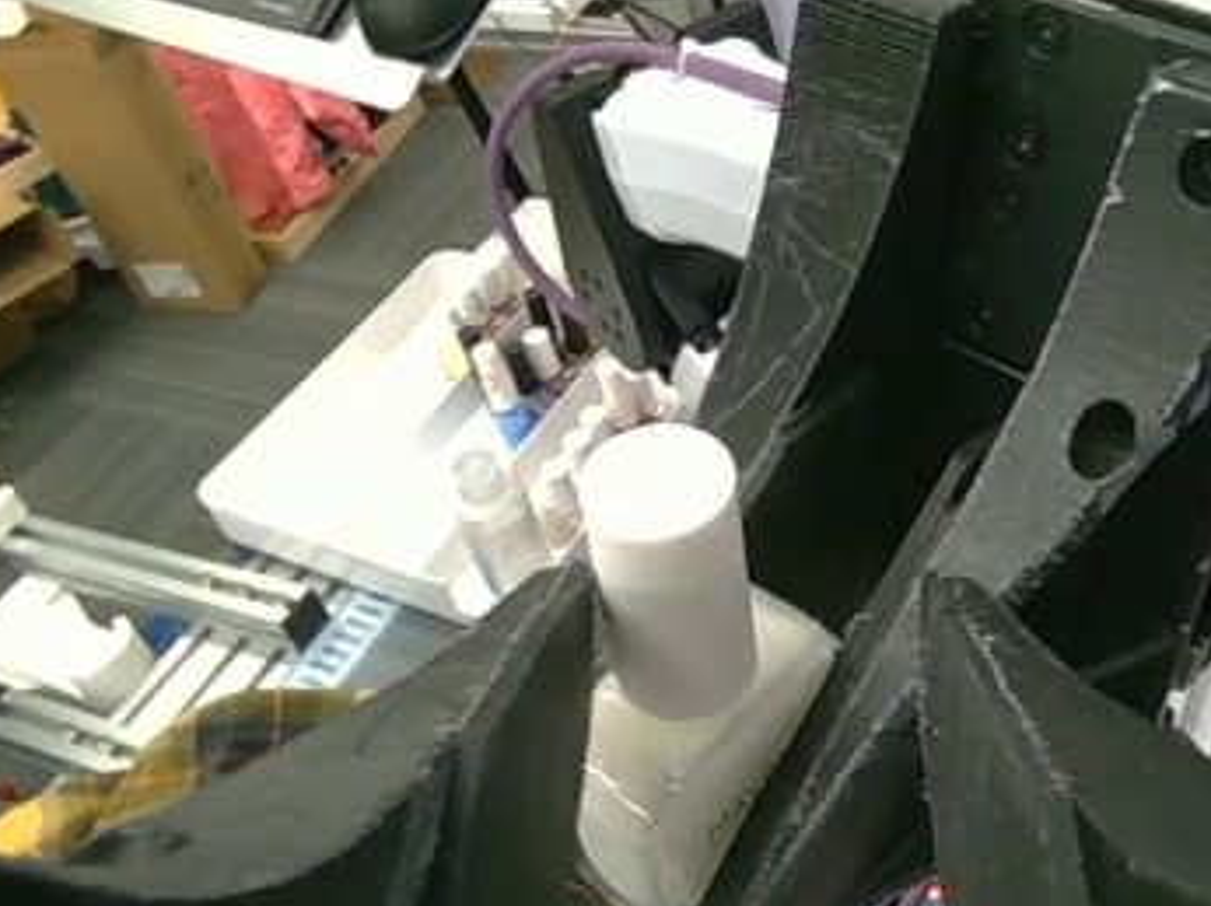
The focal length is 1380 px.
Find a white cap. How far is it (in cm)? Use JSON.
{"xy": [656, 480], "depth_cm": 13.3}
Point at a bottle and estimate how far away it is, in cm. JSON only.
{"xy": [712, 680], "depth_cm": 14.5}
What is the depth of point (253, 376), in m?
2.44
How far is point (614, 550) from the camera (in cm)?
13.1
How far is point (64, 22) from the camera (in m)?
2.25
